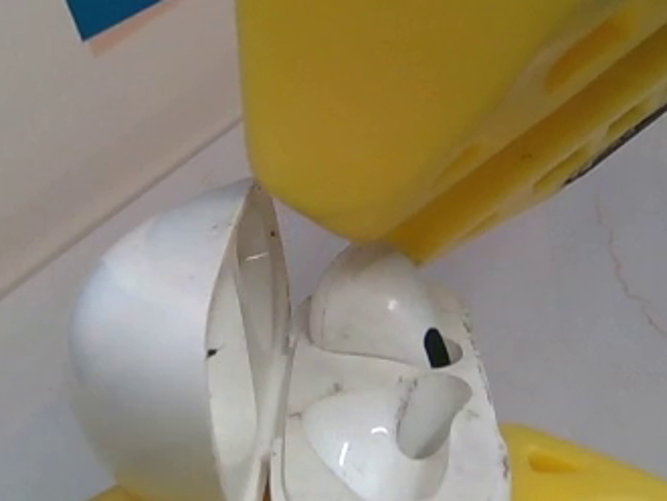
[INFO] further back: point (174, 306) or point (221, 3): point (221, 3)
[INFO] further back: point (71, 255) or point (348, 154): point (71, 255)
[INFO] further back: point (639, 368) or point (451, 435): point (639, 368)
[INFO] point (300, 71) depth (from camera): 2.6 inches
